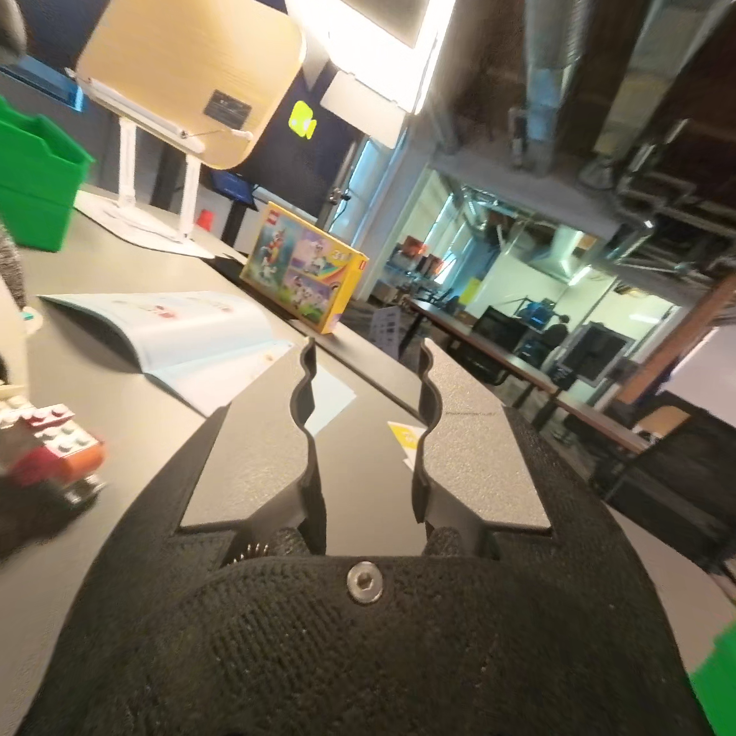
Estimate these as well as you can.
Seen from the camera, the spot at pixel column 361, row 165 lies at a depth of 183.6 inches.
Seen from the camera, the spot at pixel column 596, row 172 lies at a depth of 143.4 inches.
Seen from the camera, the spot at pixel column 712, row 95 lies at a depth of 100.2 inches.
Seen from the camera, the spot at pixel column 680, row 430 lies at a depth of 55.8 inches.
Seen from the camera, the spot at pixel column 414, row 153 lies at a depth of 194.1 inches.
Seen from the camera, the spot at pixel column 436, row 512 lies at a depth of 2.8 inches.
